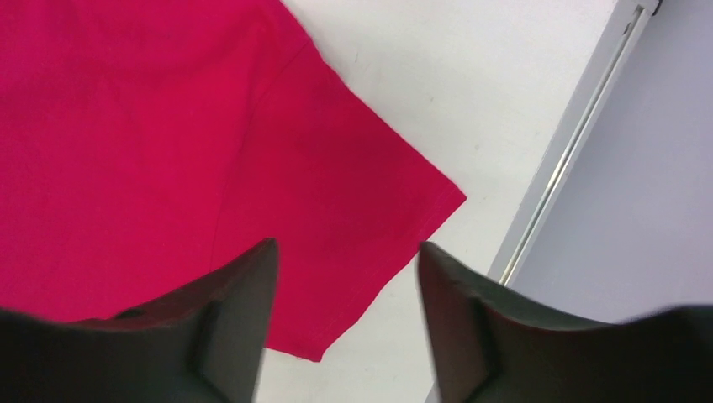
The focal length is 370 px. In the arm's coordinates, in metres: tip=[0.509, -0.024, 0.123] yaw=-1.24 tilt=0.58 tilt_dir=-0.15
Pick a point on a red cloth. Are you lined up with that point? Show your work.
Red cloth: pixel (194, 144)
Where the gripper would land: (302, 172)
Error right in the image ≈ -0.064 m
Error up in the image ≈ 0.023 m
Image right, in the arm's axes = (cos(yaw), sin(yaw)) = (cos(-1.24), sin(-1.24)) = (0.325, -0.946)
Image up, in the arm's axes = (-sin(yaw), cos(yaw)) = (0.946, 0.325)
Move = error right × image right + error up × image up = -0.064 × (0.325, -0.946) + 0.023 × (0.946, 0.325) = (0.001, 0.068) m
Goal = tip + move = (0.509, -0.024) + (0.001, 0.068) = (0.510, 0.044) m
Distance to move = √(0.001² + 0.068²) = 0.068 m
Lined up (within 0.02 m)? 0.068 ≥ 0.02, so no
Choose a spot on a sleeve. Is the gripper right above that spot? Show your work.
Sleeve: pixel (335, 191)
Where the gripper would land: (302, 172)
Error right in the image ≈ 0.022 m
Error up in the image ≈ -0.015 m
Image right, in the arm's axes = (cos(yaw), sin(yaw)) = (cos(-1.24), sin(-1.24)) = (0.325, -0.946)
Image up, in the arm's axes = (-sin(yaw), cos(yaw)) = (0.946, 0.325)
Move = error right × image right + error up × image up = 0.022 × (0.325, -0.946) + (-0.015) × (0.946, 0.325) = (-0.007, -0.026) m
Goal = tip + move = (0.509, -0.024) + (-0.007, -0.026) = (0.502, -0.050) m
Distance to move = √((-0.007)² + (-0.026)²) = 0.027 m
Lined up (within 0.02 m)? 0.027 ≥ 0.02, so no
